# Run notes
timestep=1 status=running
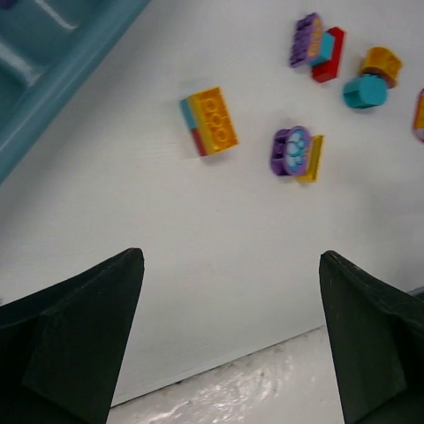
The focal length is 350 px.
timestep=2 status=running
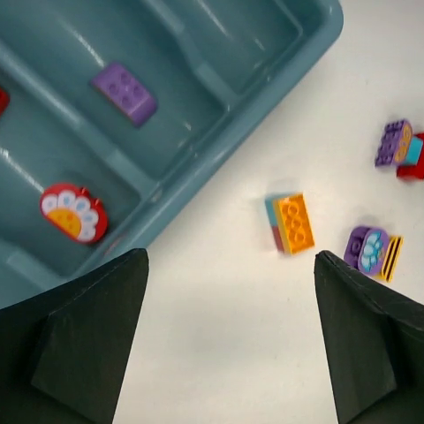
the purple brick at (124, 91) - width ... 1.3 inches
